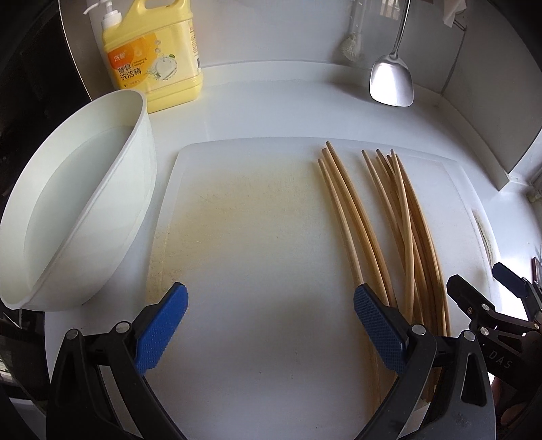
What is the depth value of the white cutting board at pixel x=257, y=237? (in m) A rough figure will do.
About 0.15 m.

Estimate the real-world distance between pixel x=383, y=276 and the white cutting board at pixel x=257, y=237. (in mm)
Close to 99 mm.

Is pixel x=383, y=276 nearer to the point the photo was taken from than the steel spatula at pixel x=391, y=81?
yes

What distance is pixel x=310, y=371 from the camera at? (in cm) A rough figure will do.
11 cm from the camera.

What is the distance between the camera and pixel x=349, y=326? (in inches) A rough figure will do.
Looks like 5 in.

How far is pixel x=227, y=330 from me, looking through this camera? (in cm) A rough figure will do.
12 cm.

